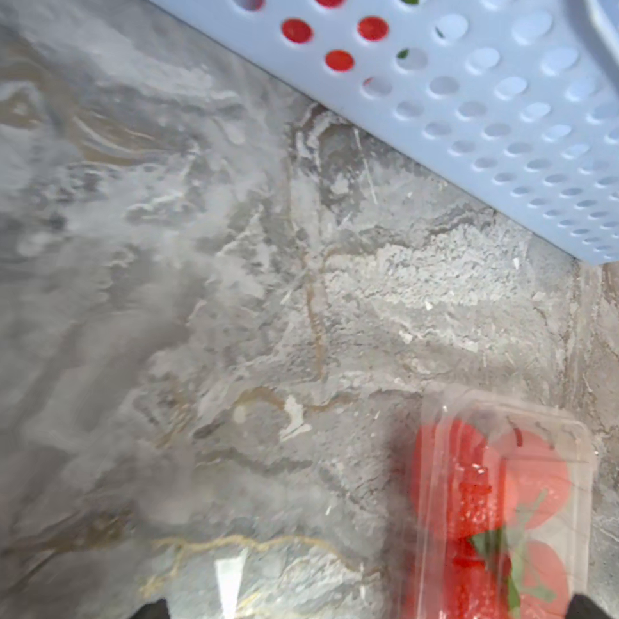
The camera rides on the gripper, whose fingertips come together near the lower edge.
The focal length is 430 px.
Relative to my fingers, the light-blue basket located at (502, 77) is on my right.
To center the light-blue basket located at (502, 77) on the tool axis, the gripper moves 1.6 inches to the right and 4.1 inches up.
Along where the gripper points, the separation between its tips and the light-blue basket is 3.4 inches.
